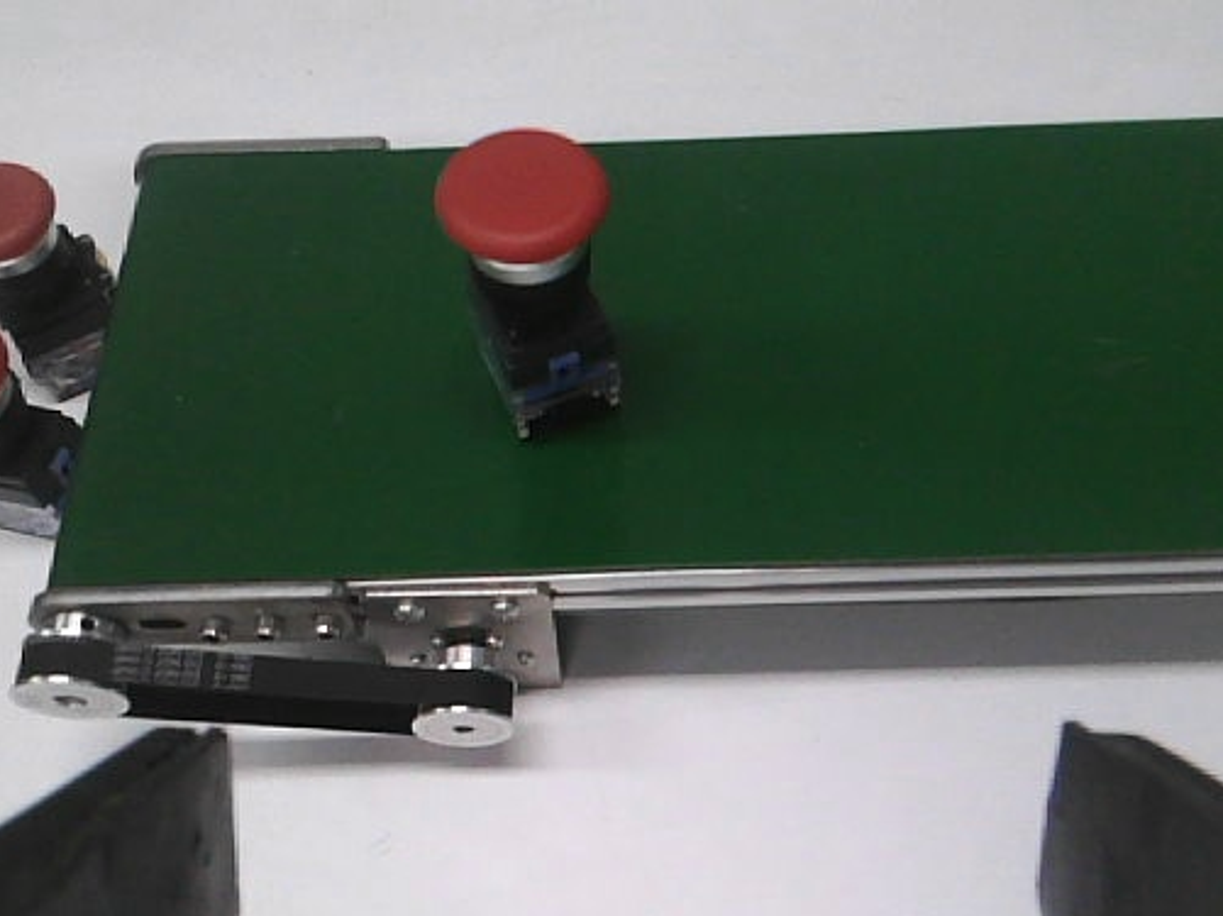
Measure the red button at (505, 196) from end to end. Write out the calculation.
True span ≈ 3.8 cm
Endpoints: (435, 196), (609, 196)
Apparent span = 609 − 435 = 174 px
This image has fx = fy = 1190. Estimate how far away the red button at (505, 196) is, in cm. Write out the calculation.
Distance = focal length × true span ÷ apparent span = 1190 × 3.8 ÷ 174 = 26.0 cm
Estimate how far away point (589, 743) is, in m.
0.36
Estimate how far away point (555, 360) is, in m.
0.30
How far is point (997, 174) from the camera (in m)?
0.36
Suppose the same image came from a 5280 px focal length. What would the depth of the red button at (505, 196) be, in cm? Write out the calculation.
Distance = focal length × true span ÷ apparent span = 5280 × 3.8 ÷ 174 = 115.3 cm
